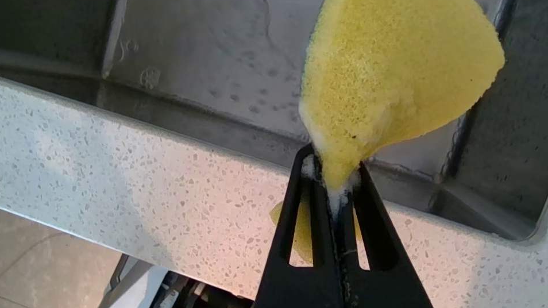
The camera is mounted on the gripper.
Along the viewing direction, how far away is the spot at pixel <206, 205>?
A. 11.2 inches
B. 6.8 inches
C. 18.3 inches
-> A.
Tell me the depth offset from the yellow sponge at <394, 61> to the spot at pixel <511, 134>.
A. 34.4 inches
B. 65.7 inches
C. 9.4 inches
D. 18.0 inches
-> C.
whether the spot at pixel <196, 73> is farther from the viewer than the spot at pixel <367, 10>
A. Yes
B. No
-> A.
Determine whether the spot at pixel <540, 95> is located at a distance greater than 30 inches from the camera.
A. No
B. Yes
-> A.
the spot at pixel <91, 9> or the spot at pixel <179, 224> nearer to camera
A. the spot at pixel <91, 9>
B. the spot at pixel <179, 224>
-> B.
